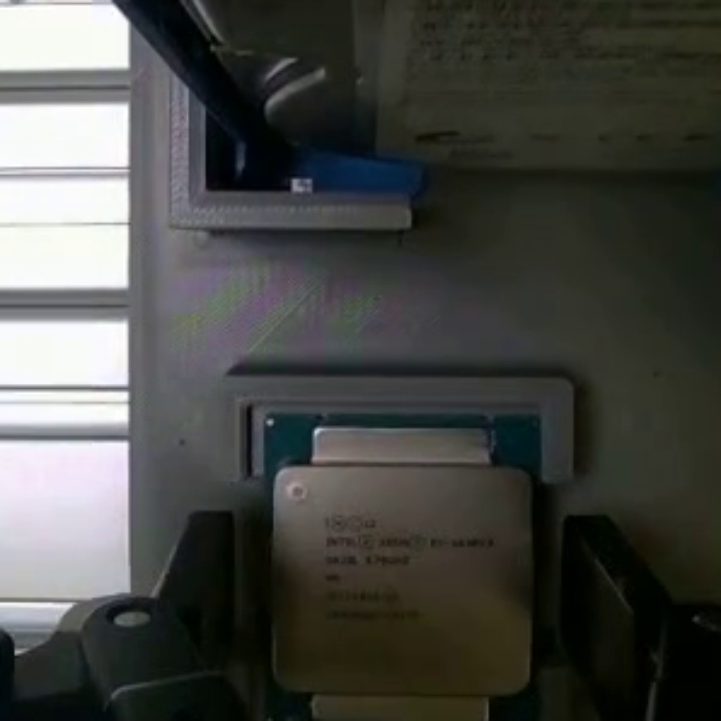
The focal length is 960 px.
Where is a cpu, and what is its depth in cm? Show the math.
Position in the image: (405, 577)
Endpoints: (269, 558), (535, 558)
Size in the image = 535 - 269 = 266 px
Real size: about 4.2 cm
Distance from the camera = focal length * real size / size in the image = 960 * 4.2 / 266 = 15.2 cm
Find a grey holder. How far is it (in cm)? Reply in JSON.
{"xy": [557, 407], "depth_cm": 15.3}
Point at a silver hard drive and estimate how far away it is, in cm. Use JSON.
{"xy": [712, 13], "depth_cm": 6.4}
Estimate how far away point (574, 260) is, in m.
0.16
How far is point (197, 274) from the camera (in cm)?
16.6
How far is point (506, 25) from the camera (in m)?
0.07
